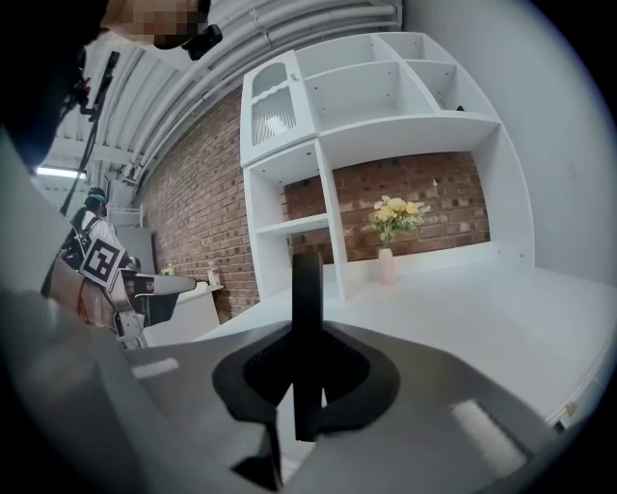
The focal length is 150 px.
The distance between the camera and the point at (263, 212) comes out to 53 centimeters.
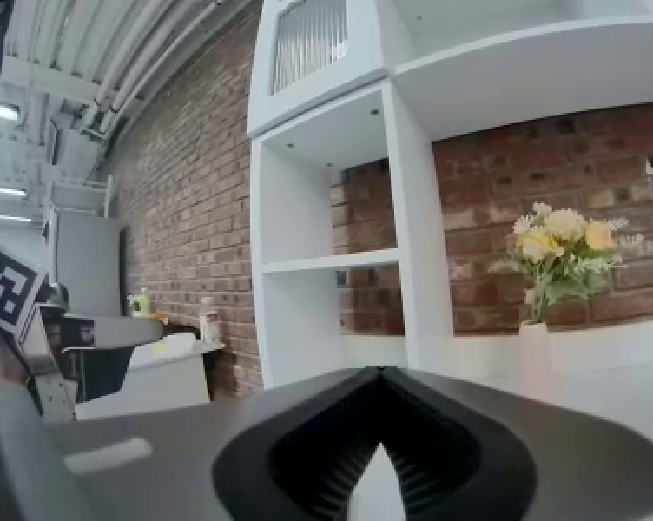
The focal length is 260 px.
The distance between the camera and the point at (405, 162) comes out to 32 centimeters.
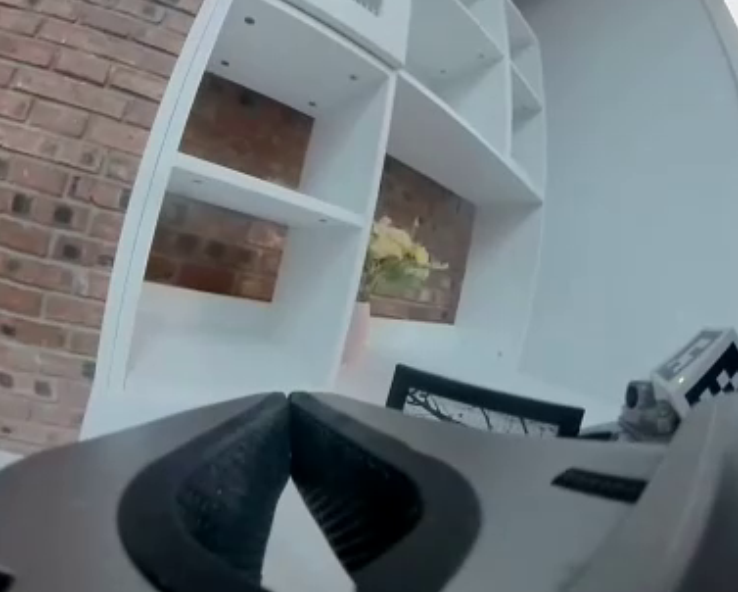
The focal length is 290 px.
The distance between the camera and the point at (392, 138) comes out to 62 centimeters.
